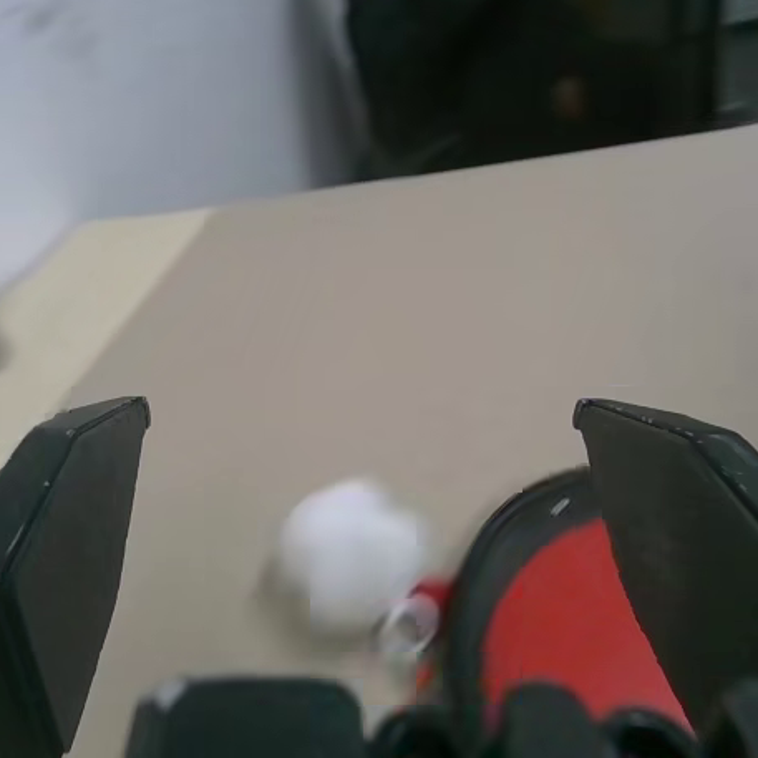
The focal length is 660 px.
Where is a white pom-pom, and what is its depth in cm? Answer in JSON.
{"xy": [352, 554], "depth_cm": 27.1}
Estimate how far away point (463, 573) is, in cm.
26.7
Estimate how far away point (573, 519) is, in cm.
27.1
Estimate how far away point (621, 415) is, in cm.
9.1
